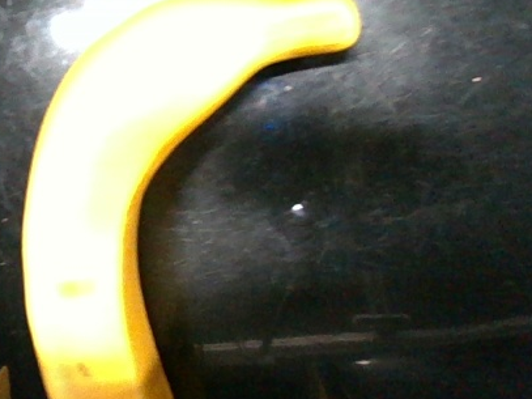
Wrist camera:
In the picture from the camera on the wrist, what's the up/down difference between the long yellow banana located at [158, 73] and the gripper's direction line? Answer: 9.5 cm up.
For this image, determine the depth of the long yellow banana located at [158, 73]. Answer: 14.2 cm.
